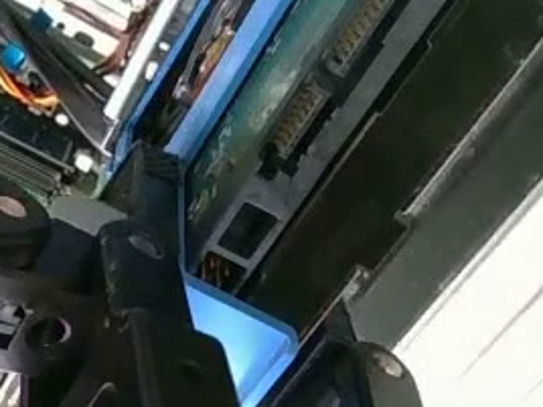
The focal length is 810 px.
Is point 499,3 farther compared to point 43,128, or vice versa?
point 43,128

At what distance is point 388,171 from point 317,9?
0.030m

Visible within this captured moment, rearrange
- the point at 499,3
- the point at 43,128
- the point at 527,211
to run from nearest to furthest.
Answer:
the point at 499,3
the point at 43,128
the point at 527,211

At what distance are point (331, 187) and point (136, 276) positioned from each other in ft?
0.136

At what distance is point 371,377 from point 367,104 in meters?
0.043

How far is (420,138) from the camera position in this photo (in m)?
0.135

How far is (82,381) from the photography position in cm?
10.1

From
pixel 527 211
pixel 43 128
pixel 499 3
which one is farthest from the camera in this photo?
pixel 527 211

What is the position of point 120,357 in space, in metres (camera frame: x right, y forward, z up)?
(-0.018, 0.092, -0.018)

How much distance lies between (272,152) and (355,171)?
0.046 feet

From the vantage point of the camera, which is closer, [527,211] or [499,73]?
[499,73]

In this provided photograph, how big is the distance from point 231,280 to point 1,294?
0.049 meters

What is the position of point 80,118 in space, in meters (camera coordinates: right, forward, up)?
(-0.071, 0.293, 0.031)

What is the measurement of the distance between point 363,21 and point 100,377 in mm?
69

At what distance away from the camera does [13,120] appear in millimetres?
346

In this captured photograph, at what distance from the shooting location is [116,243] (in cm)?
11.6

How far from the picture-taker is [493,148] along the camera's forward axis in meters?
0.212

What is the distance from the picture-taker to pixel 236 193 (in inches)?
5.38

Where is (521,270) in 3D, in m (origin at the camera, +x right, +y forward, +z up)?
(0.130, 0.439, -0.036)

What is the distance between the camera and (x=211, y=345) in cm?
9.8

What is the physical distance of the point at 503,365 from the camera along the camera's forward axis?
468 millimetres

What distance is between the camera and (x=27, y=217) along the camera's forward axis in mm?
108
